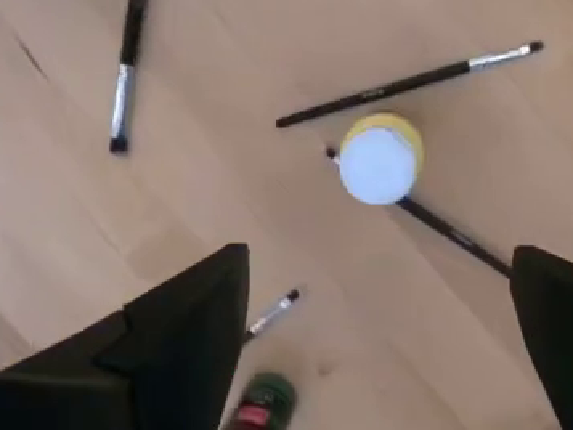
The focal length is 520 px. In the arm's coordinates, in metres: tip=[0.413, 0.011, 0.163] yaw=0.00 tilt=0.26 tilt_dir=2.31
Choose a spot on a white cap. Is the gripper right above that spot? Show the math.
White cap: at (377, 153)
Spot straight below the gripper: (406, 196)
Error right in the picture ~ -0.010 m
Error up in the picture ~ 0.015 m
Picture right, in the arm's axes = (cos(yaw), sin(yaw)) = (cos(0.00), sin(0.00)) = (1.000, 0.000)
Picture up, in the arm's axes = (-sin(yaw), cos(yaw)) = (0.000, 1.000)
Move = error right * picture right + error up * picture up = -0.010 * (1.000, 0.000) + 0.015 * (0.000, 1.000) = (-0.010, 0.015) m
New position = tip + move = (0.413, 0.011) + (-0.010, 0.015) = (0.403, 0.026) m
Length of the move = sqrt((-0.010)**2 + 0.015**2) = 0.018 m
Lined up (within 0.02 m)? 0.018 < 0.02, so yes
